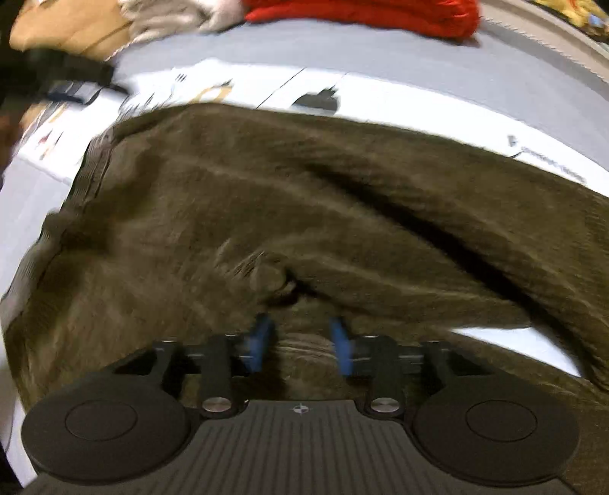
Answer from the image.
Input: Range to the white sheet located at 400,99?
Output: about 0.302 meters
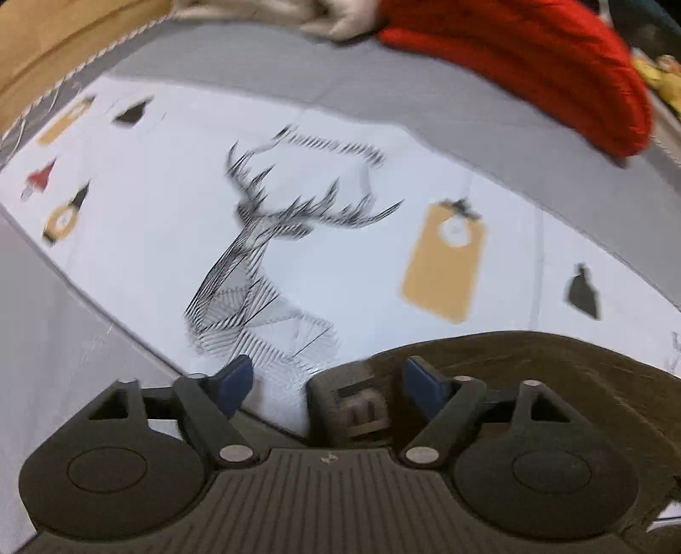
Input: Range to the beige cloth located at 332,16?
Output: about 0.408 meters
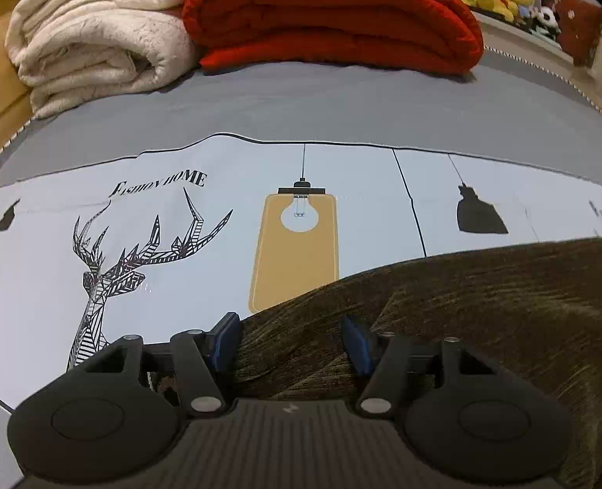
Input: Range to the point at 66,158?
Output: about 0.345 meters
